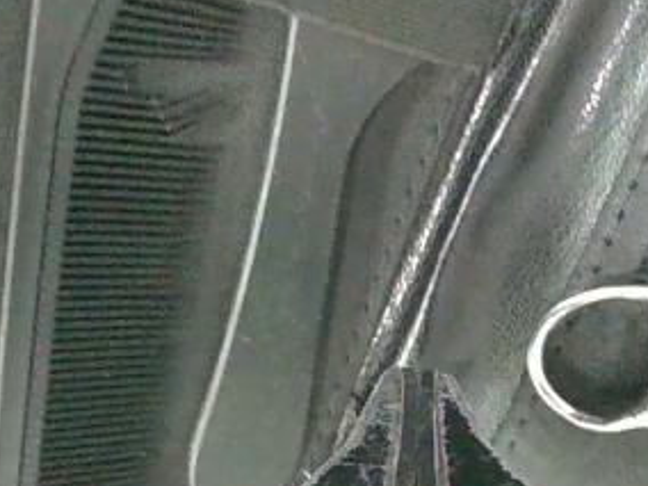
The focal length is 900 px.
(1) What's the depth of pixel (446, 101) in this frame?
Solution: Approximately 15.1 cm.
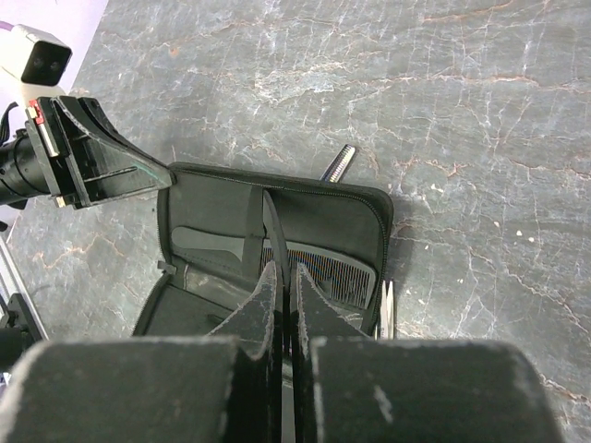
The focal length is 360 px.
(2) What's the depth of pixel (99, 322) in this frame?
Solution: Approximately 45.0 cm.
